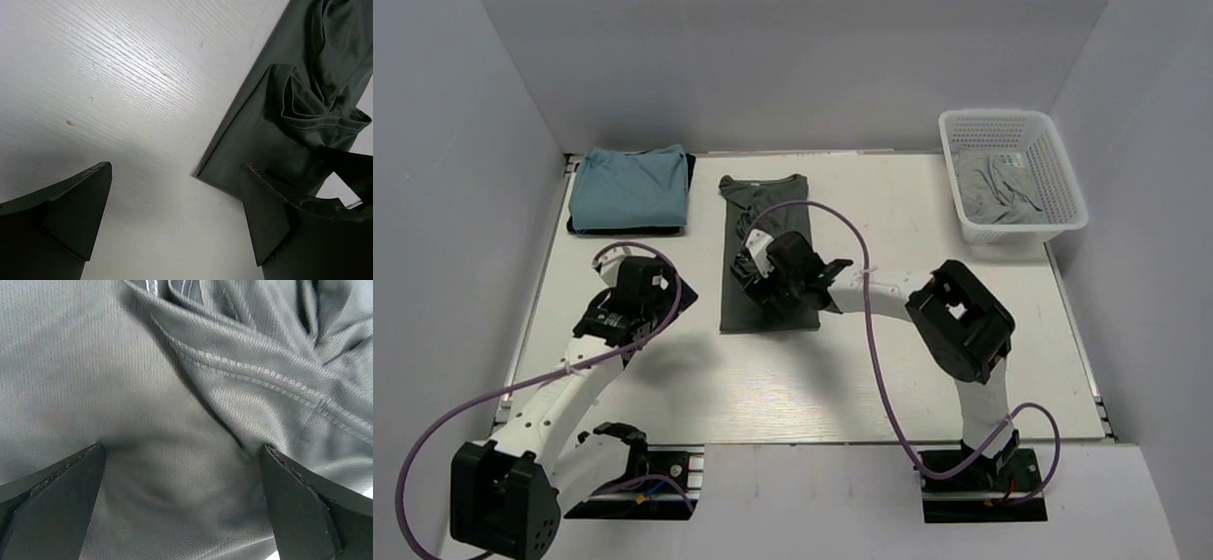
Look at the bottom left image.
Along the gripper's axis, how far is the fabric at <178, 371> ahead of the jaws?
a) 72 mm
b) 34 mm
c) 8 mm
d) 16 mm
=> b) 34 mm
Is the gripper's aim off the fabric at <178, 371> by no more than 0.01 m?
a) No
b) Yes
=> a) No
